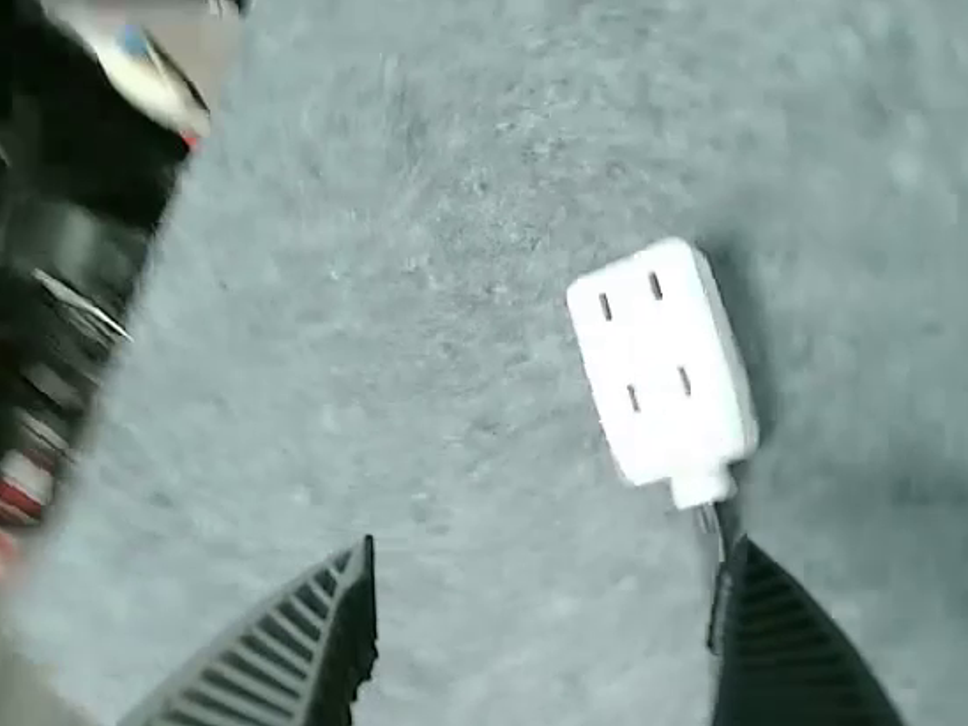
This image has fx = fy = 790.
- For a 2 centimeters opening, is the white outlet block narrow enough?
- no
- Can you estimate how long the white outlet block is (centimeters)?
- 5.9 centimeters, roughly.
